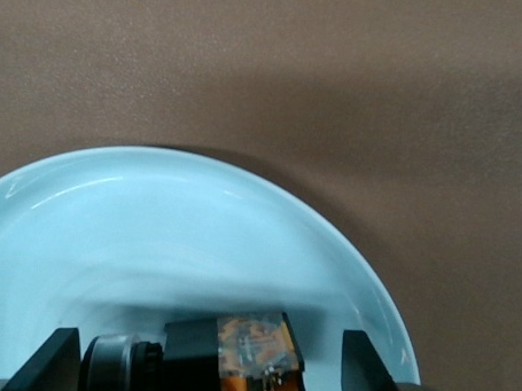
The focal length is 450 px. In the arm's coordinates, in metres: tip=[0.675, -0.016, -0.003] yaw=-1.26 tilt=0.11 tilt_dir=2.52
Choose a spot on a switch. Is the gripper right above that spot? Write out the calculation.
Switch: pixel (235, 382)
Where the gripper would land: (210, 354)
Gap right in the picture ≈ 0.013 m
Gap up in the picture ≈ 0.011 m, ignoring height (the point only appears below the landing spot because of the viewpoint)
Picture right, in the arm's axes = (cos(yaw), sin(yaw)) = (cos(-1.26), sin(-1.26)) = (0.306, -0.952)
Picture up, in the arm's axes = (-sin(yaw), cos(yaw)) = (0.952, 0.306)
Move = gap right × picture right + gap up × picture up = 0.013 × (0.306, -0.952) + 0.011 × (0.952, 0.306) = (0.014, -0.009) m
Target = tip + move = (0.675, -0.016) + (0.014, -0.009) = (0.689, -0.025) m
Distance to move = √(0.014² + (-0.009)²) = 0.017 m
Lined up (within 0.02 m)? 0.017 < 0.02, so yes
